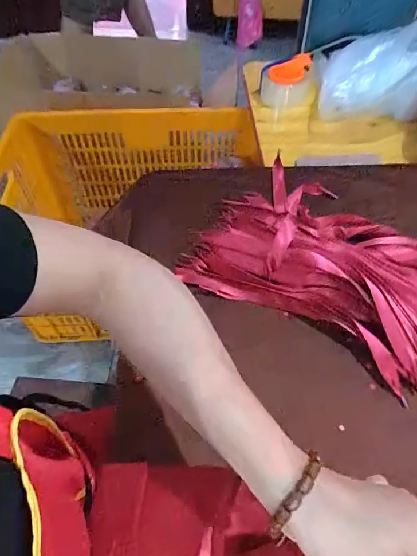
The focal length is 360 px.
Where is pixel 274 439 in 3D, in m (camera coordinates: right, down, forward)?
(0.040, 0.097, 0.215)

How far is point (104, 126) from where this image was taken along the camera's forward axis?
98.3 centimetres

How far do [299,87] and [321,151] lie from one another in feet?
0.654

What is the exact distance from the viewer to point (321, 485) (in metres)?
0.201

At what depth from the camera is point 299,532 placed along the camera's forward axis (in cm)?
19.2

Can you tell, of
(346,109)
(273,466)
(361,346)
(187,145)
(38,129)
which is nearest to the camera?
(273,466)

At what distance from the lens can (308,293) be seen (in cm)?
43.2

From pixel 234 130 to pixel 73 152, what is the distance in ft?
1.579

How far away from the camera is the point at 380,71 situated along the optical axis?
726 millimetres

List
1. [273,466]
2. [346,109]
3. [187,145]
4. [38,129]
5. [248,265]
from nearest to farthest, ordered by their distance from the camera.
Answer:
[273,466]
[248,265]
[346,109]
[38,129]
[187,145]

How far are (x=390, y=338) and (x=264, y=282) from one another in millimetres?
154

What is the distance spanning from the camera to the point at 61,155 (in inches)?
41.84

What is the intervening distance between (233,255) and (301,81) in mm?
613

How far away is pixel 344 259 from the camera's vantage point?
43.7 centimetres

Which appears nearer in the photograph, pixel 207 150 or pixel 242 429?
pixel 242 429

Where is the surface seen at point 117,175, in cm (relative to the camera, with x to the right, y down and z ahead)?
(-29.5, -33.1, 116.0)

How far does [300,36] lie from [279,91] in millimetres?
403

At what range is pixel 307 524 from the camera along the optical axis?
0.633ft

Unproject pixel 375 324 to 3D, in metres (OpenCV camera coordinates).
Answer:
(0.189, 0.052, 0.406)

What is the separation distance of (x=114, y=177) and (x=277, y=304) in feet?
2.953

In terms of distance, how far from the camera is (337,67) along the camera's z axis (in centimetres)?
82.5

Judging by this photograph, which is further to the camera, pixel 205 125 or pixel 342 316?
pixel 205 125

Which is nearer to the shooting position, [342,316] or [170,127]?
[342,316]
